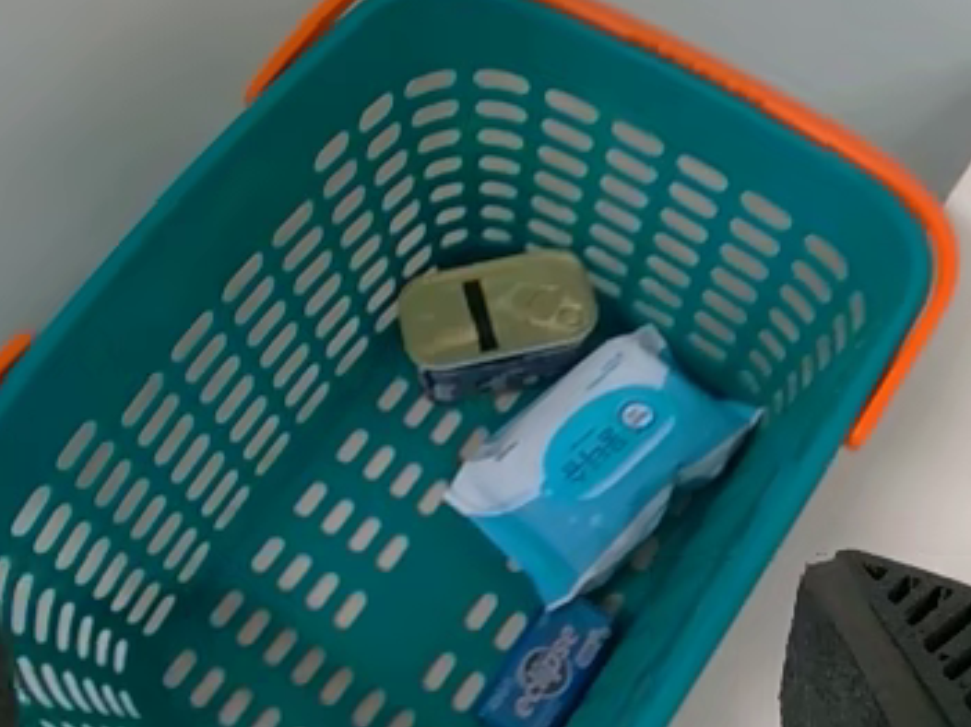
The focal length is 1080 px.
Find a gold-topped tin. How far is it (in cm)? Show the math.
Location: (499, 310)
Endpoints: (403, 343), (595, 303)
Span in the image = √((595 - 403)² + (343 - 303)²) = 196 px
Actual span ≈ 10.2 cm
Depth = focal length × actual span / span in the image = 1080 × 10.2 / 196 = 56.2 cm
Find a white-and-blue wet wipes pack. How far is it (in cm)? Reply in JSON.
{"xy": [604, 460], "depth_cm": 53.0}
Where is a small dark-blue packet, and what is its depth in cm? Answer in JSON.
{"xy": [549, 675], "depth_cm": 51.9}
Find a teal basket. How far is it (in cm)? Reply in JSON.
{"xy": [109, 288], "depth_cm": 40.1}
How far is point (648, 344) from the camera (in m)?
0.58
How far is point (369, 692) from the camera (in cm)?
53.9
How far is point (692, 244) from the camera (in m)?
0.53
